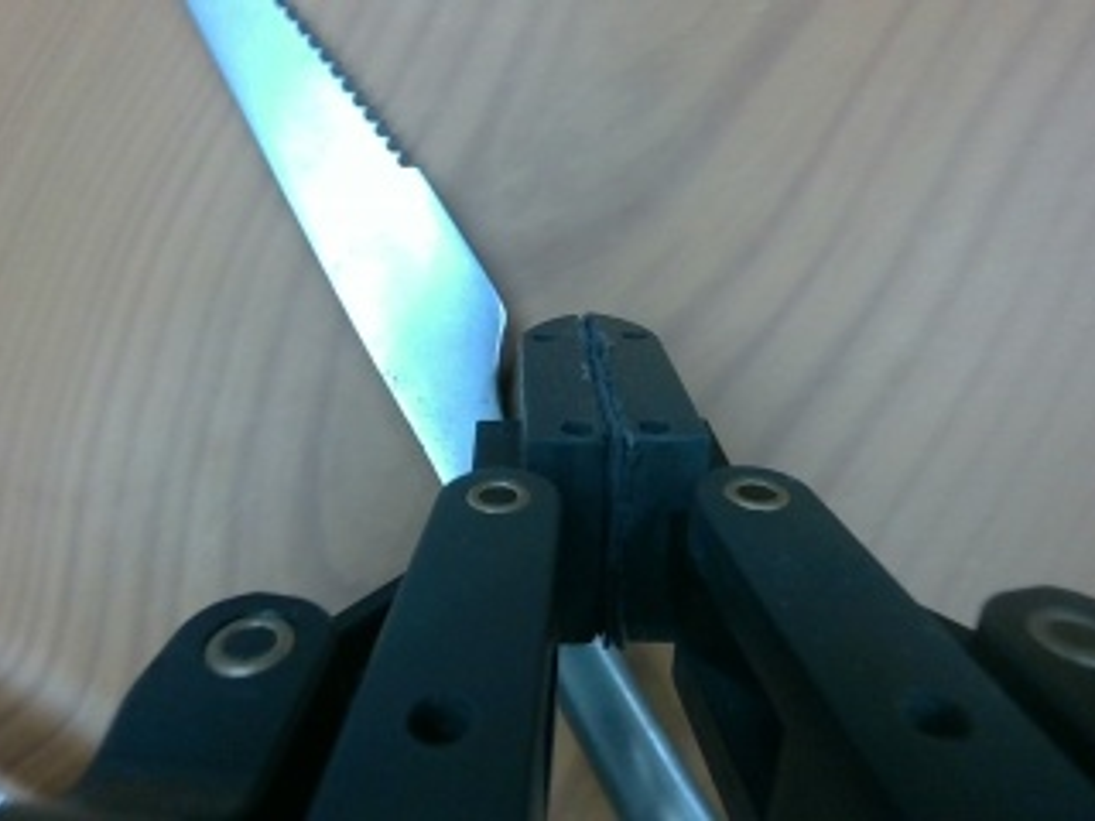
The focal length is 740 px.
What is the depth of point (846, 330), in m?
0.104
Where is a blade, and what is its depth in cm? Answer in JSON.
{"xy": [357, 224], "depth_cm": 11.2}
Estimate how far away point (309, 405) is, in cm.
11.4
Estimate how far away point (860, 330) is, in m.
0.104
